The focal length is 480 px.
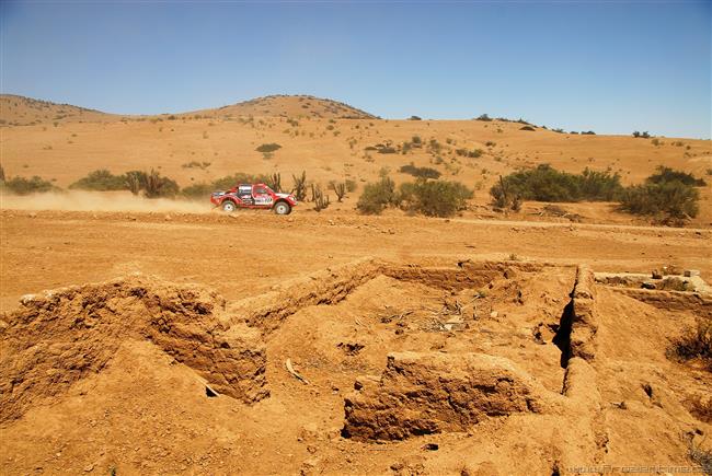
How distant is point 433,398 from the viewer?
475 centimetres

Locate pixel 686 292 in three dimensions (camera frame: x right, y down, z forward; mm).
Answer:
(6500, 1078, 9383)

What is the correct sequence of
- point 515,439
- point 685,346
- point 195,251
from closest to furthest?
point 515,439 < point 685,346 < point 195,251

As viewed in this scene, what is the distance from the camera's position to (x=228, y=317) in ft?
18.9

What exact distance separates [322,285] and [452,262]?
14.6ft

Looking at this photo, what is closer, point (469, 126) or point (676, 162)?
point (676, 162)

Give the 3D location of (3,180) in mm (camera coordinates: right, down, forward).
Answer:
(-21746, -3585, 29438)

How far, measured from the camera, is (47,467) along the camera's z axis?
4215mm

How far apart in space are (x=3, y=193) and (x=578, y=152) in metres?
49.1

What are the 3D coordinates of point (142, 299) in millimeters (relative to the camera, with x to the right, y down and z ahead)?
(-2549, 734, 5703)

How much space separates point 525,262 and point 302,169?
31225mm

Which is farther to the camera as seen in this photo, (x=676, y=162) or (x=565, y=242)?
(x=676, y=162)

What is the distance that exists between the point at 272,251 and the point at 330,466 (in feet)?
35.6

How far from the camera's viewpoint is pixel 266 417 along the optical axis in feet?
17.8

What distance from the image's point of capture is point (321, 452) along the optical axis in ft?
15.9

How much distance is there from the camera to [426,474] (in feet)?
13.0

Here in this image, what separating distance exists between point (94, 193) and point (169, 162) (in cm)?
1480

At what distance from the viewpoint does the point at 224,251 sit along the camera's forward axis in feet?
47.9

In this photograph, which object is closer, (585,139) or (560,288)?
(560,288)

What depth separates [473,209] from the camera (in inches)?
951

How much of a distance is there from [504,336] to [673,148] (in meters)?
49.1

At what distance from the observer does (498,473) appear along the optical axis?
380cm

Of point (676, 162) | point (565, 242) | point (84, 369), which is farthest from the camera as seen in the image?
point (676, 162)
